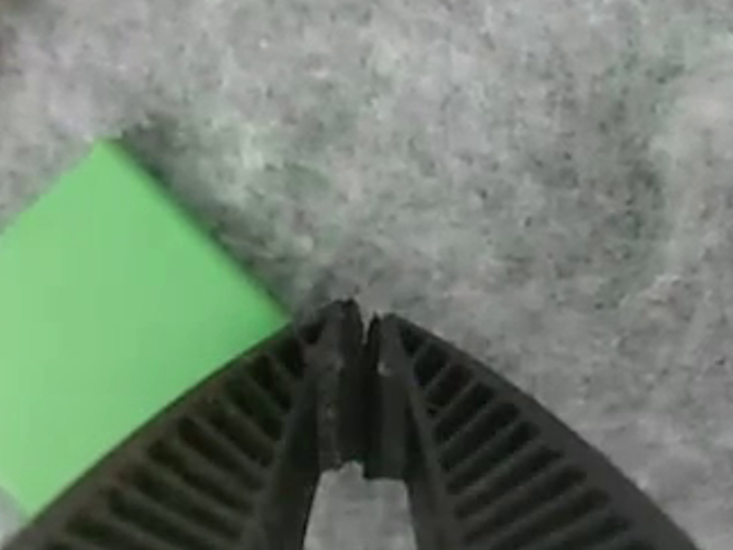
[INFO] more distant of the surface at (x=62, y=78) / the surface at (x=158, y=523): surface at (x=62, y=78)
[INFO] the surface at (x=275, y=158) distance to camera (metres): 0.124
[INFO] the surface at (x=62, y=78) → the surface at (x=656, y=156) length (metres): 0.072
[INFO] the surface at (x=284, y=368) depth estimate (metres): 0.114
